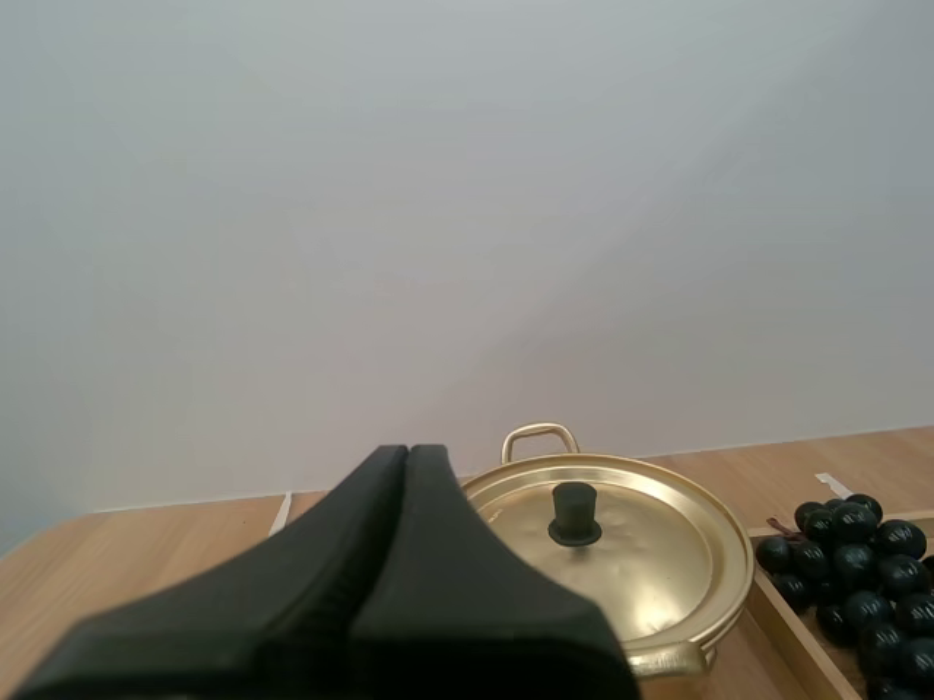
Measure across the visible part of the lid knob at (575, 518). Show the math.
Actual size ≈ 3.2 cm
Opposite edges: (575, 481), (575, 546)
Size in the image = 546 - 481 = 65 px
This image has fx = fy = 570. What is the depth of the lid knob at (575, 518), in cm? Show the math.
Distance from the camera = focal length × actual size / size in the image = 570 × 3.2 / 65 = 28.1 cm
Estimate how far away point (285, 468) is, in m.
0.505
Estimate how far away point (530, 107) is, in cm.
42.6
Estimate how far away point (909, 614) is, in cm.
25.8
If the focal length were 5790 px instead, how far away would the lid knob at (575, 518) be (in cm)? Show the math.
Distance from the camera = focal length × actual size / size in the image = 5790 × 3.2 / 65 = 285.0 cm
